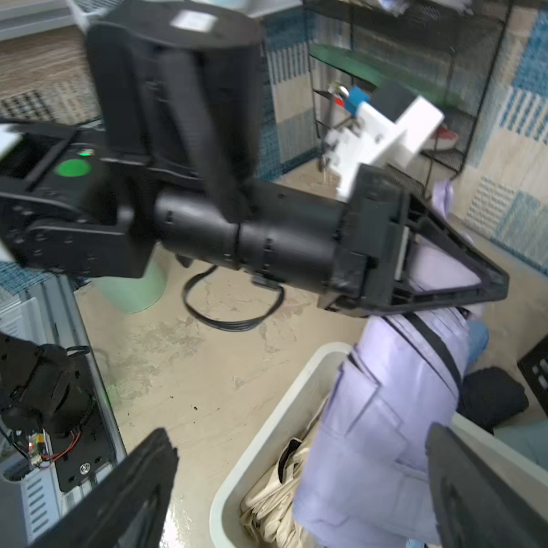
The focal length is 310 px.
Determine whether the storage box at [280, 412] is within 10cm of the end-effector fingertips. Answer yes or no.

No.

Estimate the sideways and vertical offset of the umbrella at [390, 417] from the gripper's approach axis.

Right: 4.8cm / down: 5.4cm.

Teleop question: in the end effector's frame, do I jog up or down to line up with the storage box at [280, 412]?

Down.

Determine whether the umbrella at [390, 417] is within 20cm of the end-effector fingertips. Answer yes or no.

Yes.

